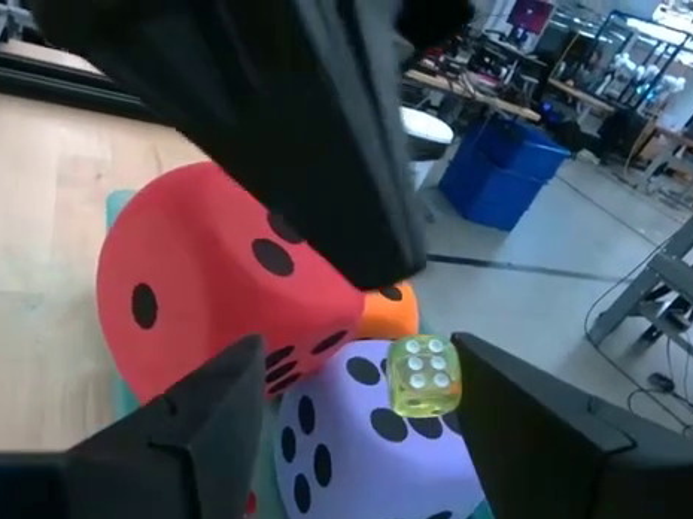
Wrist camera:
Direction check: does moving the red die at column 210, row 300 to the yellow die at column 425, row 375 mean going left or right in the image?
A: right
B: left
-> A
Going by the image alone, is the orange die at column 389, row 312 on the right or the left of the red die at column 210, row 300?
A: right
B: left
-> A
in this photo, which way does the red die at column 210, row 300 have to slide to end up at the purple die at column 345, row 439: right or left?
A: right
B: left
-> A
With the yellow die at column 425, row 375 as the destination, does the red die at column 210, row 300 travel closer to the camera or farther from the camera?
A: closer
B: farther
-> A
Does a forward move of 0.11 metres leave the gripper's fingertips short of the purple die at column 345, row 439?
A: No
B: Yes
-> A
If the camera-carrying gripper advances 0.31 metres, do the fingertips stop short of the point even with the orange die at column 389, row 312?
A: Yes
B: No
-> B
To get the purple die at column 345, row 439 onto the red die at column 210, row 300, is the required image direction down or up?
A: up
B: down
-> A
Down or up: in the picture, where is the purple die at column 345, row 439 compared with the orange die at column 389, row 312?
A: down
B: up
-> A
